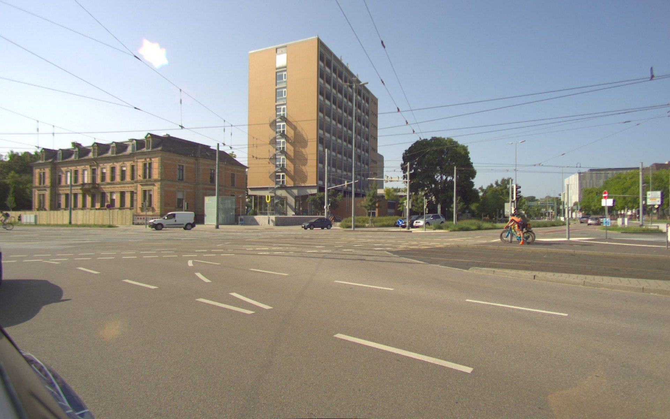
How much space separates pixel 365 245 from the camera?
18.9m

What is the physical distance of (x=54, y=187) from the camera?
65818mm

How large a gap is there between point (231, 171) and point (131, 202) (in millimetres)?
17788

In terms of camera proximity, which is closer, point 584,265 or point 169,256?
point 584,265

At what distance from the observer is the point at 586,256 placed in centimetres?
1423

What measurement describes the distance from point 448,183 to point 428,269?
68469 millimetres

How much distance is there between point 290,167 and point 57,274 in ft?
222

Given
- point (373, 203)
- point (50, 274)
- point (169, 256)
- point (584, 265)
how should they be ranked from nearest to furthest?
point (50, 274), point (584, 265), point (169, 256), point (373, 203)

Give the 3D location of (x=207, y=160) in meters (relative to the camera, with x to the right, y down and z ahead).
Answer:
(-21.00, -7.92, 59.74)

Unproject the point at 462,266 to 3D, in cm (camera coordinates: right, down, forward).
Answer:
(416, 176, 1088)

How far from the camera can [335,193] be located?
7290 centimetres

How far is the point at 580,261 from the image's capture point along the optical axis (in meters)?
12.4

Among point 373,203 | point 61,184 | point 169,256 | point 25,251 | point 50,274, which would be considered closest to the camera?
point 50,274

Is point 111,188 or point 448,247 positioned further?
point 111,188

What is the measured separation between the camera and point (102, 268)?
31.6ft

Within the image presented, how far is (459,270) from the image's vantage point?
32.7ft

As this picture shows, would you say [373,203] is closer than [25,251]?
No

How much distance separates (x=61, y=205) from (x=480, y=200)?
85.3 metres

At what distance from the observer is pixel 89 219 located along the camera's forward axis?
168 feet

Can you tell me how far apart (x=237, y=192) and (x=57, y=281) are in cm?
6210

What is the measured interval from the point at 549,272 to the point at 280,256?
8853 millimetres

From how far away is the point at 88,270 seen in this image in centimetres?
924

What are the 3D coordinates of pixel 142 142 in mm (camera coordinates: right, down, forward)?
(-31097, -10519, 57661)
